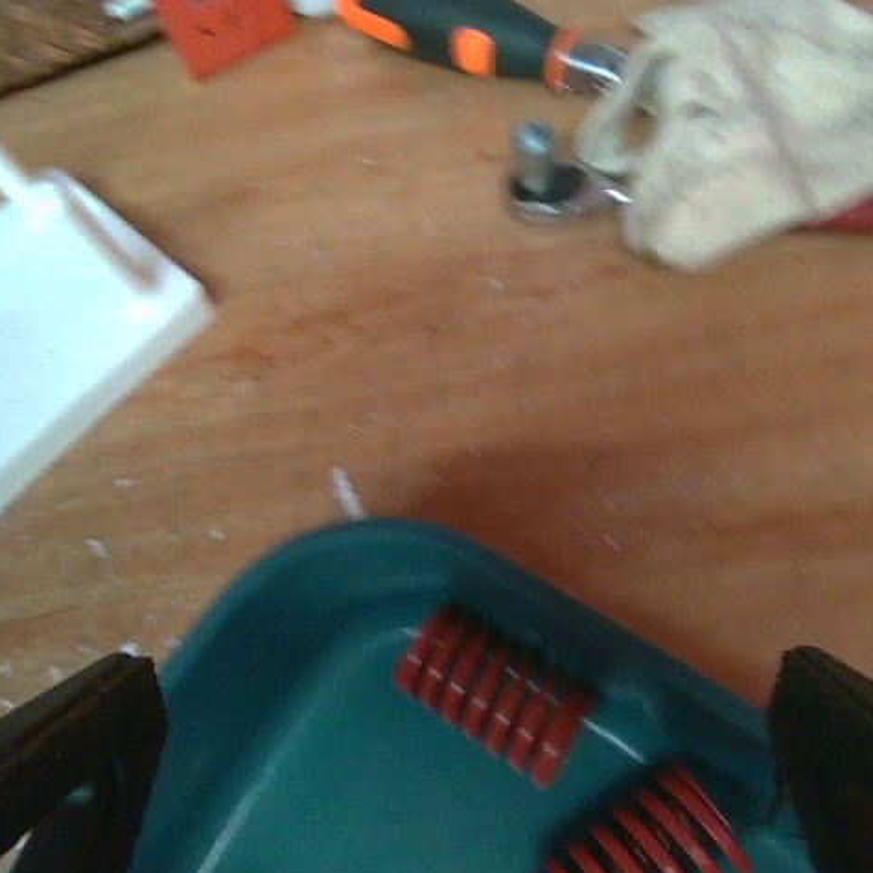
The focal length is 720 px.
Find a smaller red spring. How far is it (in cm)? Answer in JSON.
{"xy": [479, 680], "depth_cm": 19.5}
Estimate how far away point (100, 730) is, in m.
0.08
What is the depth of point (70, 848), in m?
0.08
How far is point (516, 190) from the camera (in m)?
0.29
